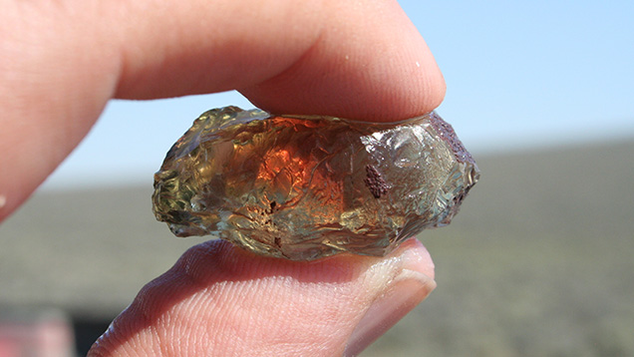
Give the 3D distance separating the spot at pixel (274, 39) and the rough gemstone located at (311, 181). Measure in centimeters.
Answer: 2.1 centimeters
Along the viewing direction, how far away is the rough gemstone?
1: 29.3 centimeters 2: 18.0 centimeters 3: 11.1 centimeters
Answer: 3
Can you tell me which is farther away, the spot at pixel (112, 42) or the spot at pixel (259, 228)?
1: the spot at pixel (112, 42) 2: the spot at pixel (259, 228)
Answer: 2
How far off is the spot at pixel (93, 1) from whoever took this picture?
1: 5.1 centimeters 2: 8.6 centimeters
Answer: 2
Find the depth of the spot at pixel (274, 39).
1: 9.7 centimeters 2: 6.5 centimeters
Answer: 1
